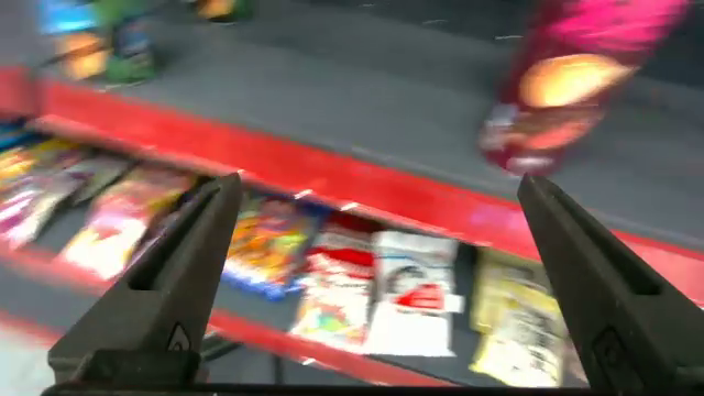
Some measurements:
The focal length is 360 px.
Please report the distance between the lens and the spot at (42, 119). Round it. 33cm, roughly.
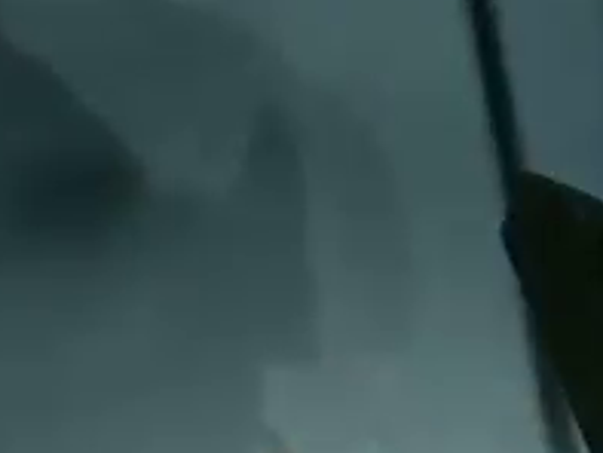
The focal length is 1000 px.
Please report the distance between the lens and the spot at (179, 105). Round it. 20cm, roughly.
